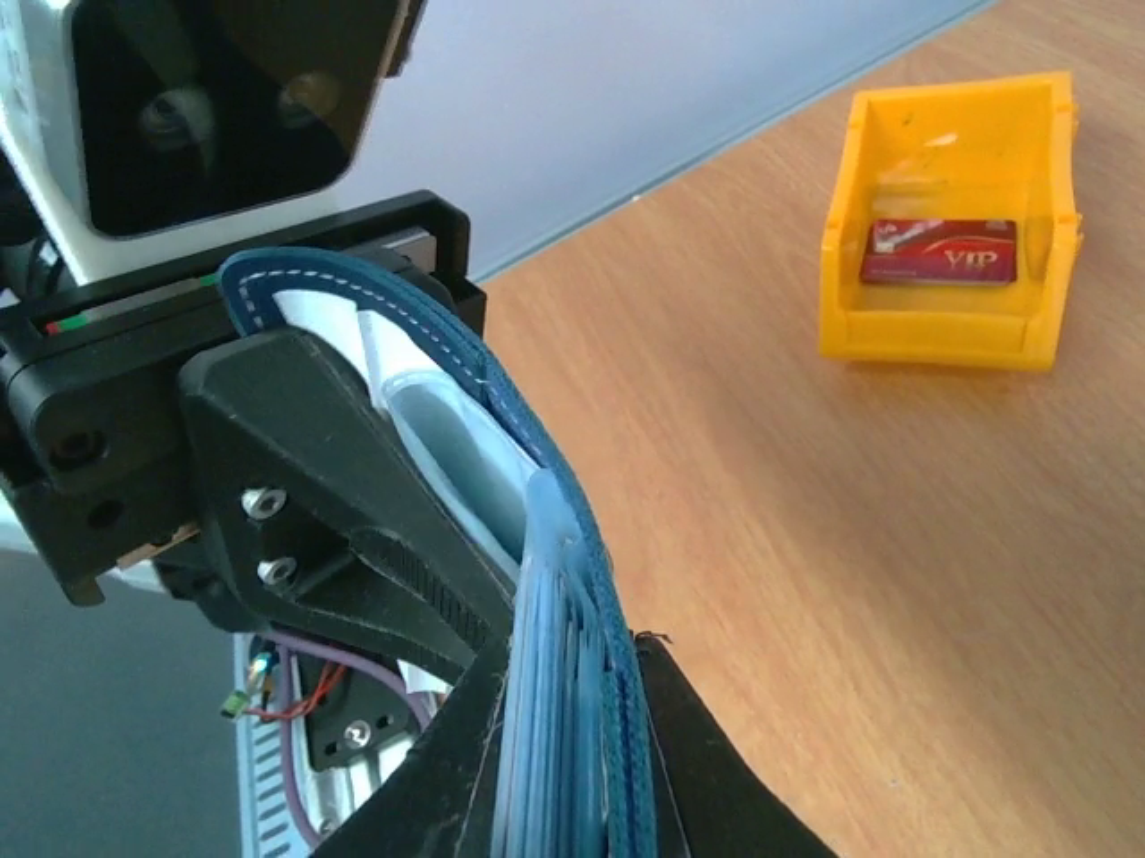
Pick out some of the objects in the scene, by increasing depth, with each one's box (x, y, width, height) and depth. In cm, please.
- yellow plastic bin: [819, 72, 263, 298], 44.7 cm
- red VIP card: [861, 220, 155, 64], 46.5 cm

